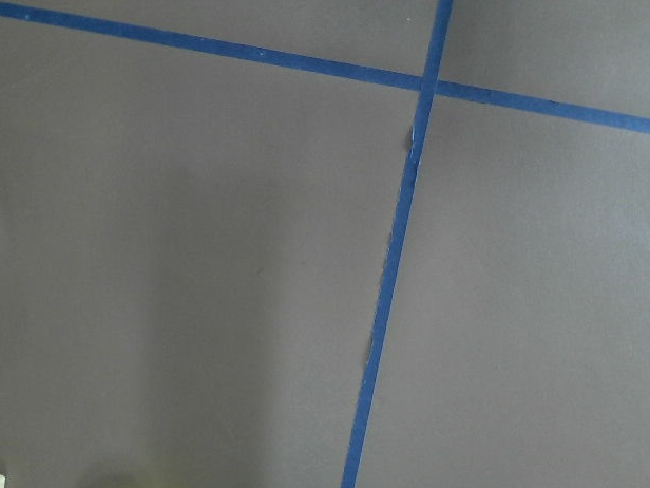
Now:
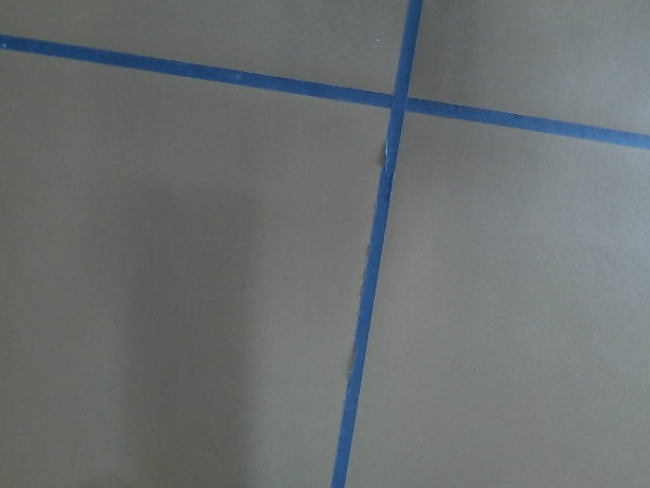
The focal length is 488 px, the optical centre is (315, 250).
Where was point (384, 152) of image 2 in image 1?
[411, 137]
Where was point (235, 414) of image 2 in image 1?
[248, 400]
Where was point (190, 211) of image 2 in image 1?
[208, 192]
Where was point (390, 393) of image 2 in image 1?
[407, 386]
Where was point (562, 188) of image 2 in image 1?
[598, 180]
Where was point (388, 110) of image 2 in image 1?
[417, 93]
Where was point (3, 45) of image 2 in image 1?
[26, 17]
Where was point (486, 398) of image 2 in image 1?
[507, 396]
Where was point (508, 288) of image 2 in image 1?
[534, 283]
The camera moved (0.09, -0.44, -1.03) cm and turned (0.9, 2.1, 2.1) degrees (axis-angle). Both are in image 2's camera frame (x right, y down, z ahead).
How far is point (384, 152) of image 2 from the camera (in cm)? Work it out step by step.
Match in image 1: (411, 137)
Lens distortion: small
With the camera's turn undone = (411, 137) rotated by (-0.9, -2.1, -2.1) degrees = (388, 143)
Shift in y = 143 - 152 = -9 px, too small to triangulate
Estimated depth ≈ 35.6 cm
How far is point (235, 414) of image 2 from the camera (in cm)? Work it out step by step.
Match in image 1: (248, 400)
Lens distortion: small
With the camera's turn undone = (248, 400) rotated by (-0.9, -2.1, -2.1) degrees = (235, 412)
Shift in y = 412 - 414 = -2 px, too small to triangulate
Estimated depth ≈ 36.3 cm
